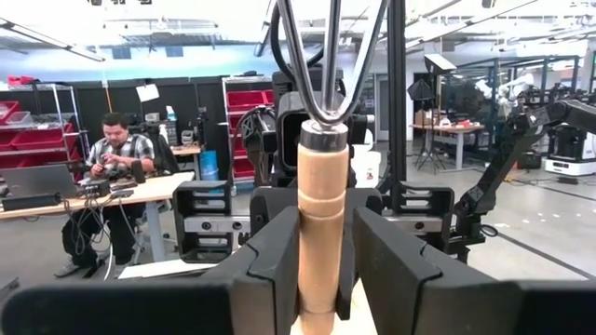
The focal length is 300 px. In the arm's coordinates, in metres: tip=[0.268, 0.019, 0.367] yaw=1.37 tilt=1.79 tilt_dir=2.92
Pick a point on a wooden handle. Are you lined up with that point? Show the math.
Wooden handle: at (324, 209)
Where the gripper would land if lowered vertically: (328, 225)
Gap right in the picture ≈ -0.001 m
Gap up in the picture ≈ -0.005 m, ignoring height (the point only appears above the landing spot because of the viewpoint)
Picture right, in the arm's axes = (cos(yaw), sin(yaw)) = (cos(1.37), sin(1.37)) = (0.199, 0.980)
Picture up, in the arm's axes = (-sin(yaw), cos(yaw)) = (-0.980, 0.199)
Move = gap right × picture right + gap up × picture up = -0.001 × (0.199, 0.980) + (-0.005) × (-0.980, 0.199) = (0.005, -0.002) m
Target = tip + move = (0.268, 0.019) + (0.005, -0.002) = (0.273, 0.017) m
Length of the move = √(0.005² + (-0.002)²) = 0.005 m
Lined up (within 0.02 m)? 0.005 < 0.02, so yes
